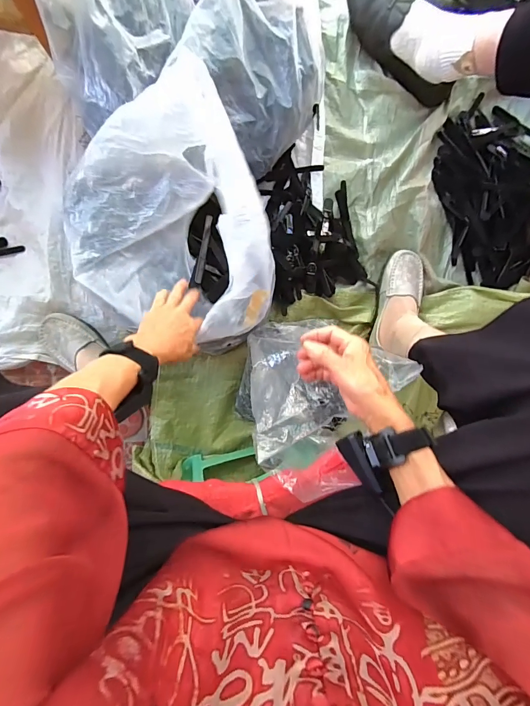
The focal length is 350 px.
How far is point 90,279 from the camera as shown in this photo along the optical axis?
1.607ft

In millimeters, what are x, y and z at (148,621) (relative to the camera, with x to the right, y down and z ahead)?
(-69, 160, 211)

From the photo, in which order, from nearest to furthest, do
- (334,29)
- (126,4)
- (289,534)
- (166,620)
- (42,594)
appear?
1. (42,594)
2. (166,620)
3. (289,534)
4. (126,4)
5. (334,29)

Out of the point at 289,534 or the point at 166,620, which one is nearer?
the point at 166,620

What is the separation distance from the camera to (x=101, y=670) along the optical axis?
16.9 centimetres

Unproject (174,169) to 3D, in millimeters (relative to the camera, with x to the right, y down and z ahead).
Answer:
(-122, -249, 479)

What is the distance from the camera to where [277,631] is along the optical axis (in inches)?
9.33

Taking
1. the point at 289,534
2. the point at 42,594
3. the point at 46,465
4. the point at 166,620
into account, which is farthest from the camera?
the point at 289,534

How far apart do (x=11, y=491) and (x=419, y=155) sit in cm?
75.1

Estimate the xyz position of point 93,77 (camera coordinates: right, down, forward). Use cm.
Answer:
(-22.2, -35.7, 45.9)

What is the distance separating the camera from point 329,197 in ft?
2.15

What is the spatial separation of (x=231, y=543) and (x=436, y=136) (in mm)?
754

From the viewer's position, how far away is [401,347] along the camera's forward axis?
589 mm

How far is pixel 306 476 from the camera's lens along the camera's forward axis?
474mm

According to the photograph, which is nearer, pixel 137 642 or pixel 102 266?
pixel 137 642

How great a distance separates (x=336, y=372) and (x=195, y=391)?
1.127ft

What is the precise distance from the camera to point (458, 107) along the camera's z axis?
0.65m

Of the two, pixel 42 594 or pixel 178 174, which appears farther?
pixel 178 174

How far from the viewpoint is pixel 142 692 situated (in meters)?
0.17

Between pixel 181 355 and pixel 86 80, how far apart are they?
1.261 feet

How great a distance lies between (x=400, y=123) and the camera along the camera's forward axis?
25.75 inches

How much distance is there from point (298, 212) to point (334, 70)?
0.27 meters

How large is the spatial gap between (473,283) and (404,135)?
0.31 metres
